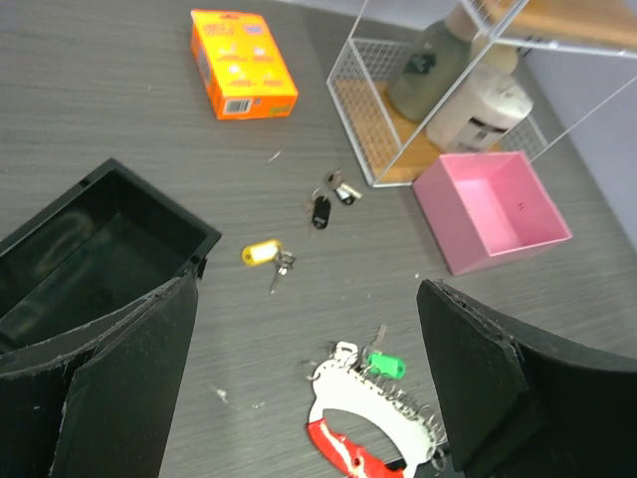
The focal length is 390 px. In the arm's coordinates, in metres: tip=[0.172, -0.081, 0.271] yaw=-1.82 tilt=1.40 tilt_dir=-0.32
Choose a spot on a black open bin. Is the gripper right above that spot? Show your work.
Black open bin: pixel (94, 244)
Going straight down, the gripper lands at: (215, 388)
Offset right in the picture ≈ -0.131 m
Offset up in the picture ≈ 0.126 m
Picture right, in the arm's axes = (cos(yaw), sin(yaw)) = (cos(-1.82), sin(-1.82)) = (-0.247, -0.969)
Picture up, in the arm's axes = (-sin(yaw), cos(yaw)) = (0.969, -0.247)
Move = offset right * picture right + offset up * picture up = -0.131 * (-0.247, -0.969) + 0.126 * (0.969, -0.247) = (0.154, 0.096) m
Goal = tip + move = (0.172, -0.081) + (0.154, 0.096) = (0.326, 0.015) m
Distance to move = sqrt(0.154^2 + 0.096^2) = 0.181 m
Lined up (within 0.02 m)? 0.181 >= 0.02, so no
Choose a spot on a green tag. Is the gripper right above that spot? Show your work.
Green tag: pixel (382, 366)
Going straight down, the gripper lands at: (215, 388)
Offset right in the picture ≈ 0.175 m
Offset up in the picture ≈ 0.029 m
Picture right, in the arm's axes = (cos(yaw), sin(yaw)) = (cos(-1.82), sin(-1.82)) = (-0.247, -0.969)
Picture up, in the arm's axes = (-sin(yaw), cos(yaw)) = (0.969, -0.247)
Move = offset right * picture right + offset up * picture up = 0.175 * (-0.247, -0.969) + 0.029 * (0.969, -0.247) = (-0.015, -0.177) m
Goal = tip + move = (0.172, -0.081) + (-0.015, -0.177) = (0.157, -0.258) m
Distance to move = sqrt((-0.015)^2 + (-0.177)^2) = 0.178 m
Lined up (within 0.02 m)? 0.178 >= 0.02, so no
